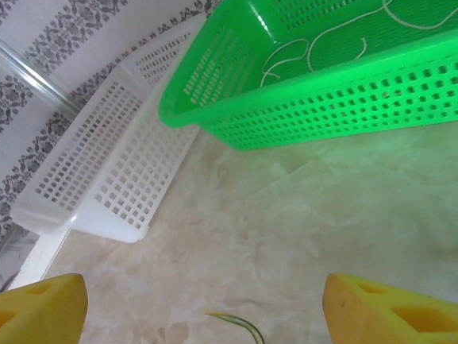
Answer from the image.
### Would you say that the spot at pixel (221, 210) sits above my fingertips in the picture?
yes

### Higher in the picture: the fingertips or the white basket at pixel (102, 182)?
the white basket at pixel (102, 182)

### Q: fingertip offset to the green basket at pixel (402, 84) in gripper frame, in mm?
right 123 mm, up 38 mm and forward 127 mm

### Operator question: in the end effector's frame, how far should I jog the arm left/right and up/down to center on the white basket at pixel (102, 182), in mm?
left 104 mm and down 77 mm

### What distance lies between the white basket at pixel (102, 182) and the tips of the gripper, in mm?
roughly 252 mm

